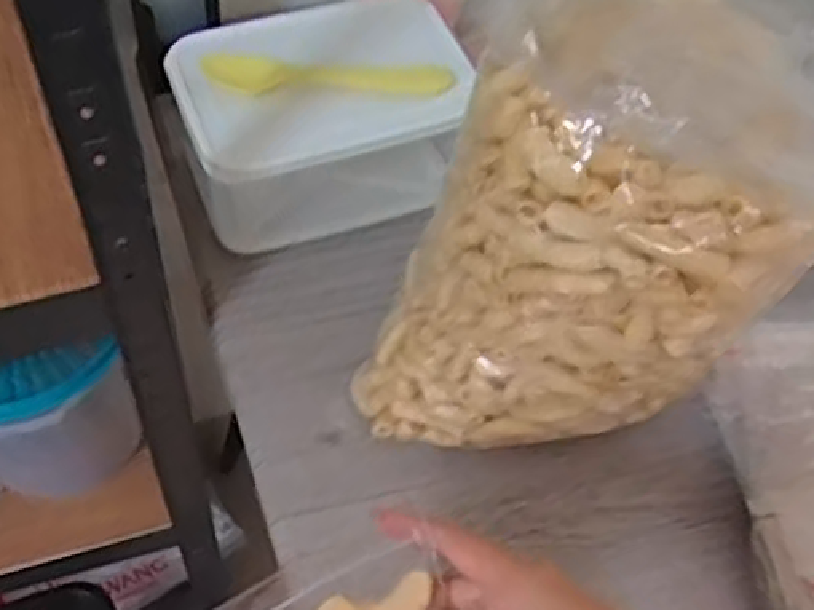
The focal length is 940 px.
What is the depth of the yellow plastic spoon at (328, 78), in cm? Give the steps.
Edges: (202, 72), (452, 88)
Actual span parallel to the image plane ≈ 15.3 cm
Apparent span = √((452 − 202)² + (88 − 72)²) = 251 px
Depth = focal length × actual span ÷ apparent span = 940 × 15.3 ÷ 251 = 57.3 cm
